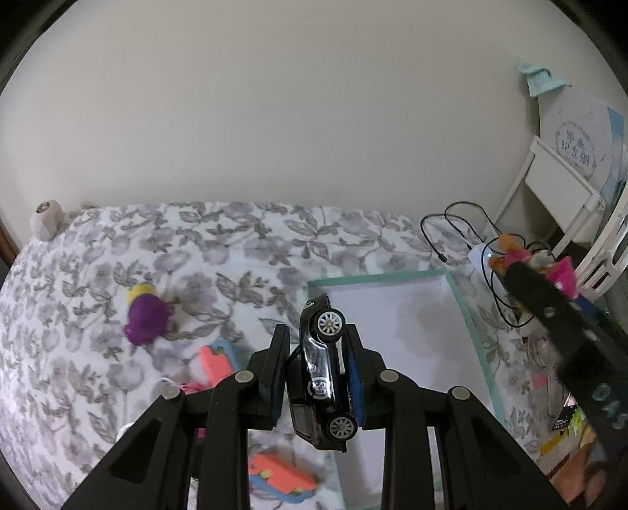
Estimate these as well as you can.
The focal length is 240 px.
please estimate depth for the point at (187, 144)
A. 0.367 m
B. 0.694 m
A
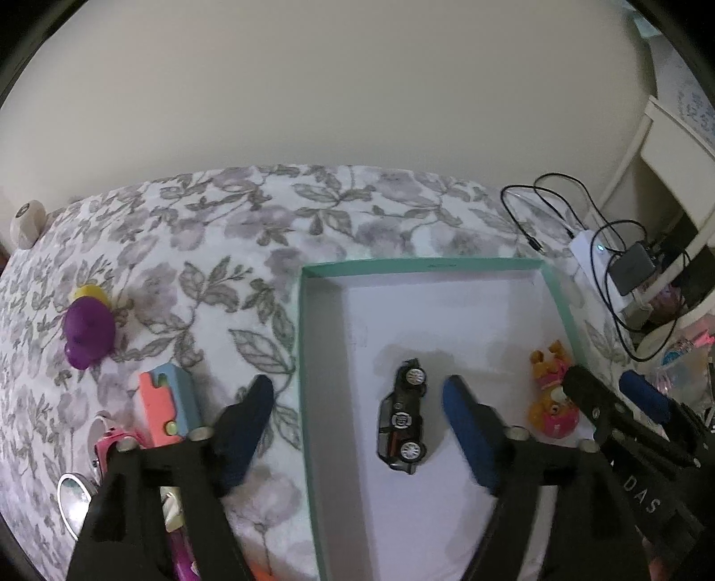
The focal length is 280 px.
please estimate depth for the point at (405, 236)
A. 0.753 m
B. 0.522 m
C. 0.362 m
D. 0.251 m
D
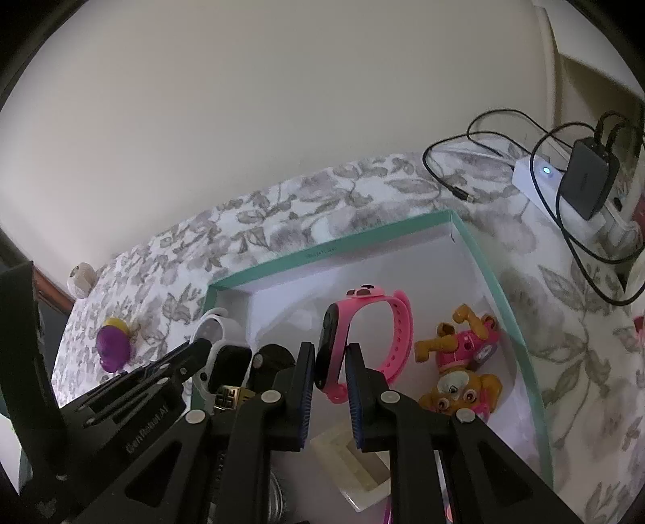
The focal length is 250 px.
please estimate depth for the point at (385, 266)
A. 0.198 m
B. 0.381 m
A
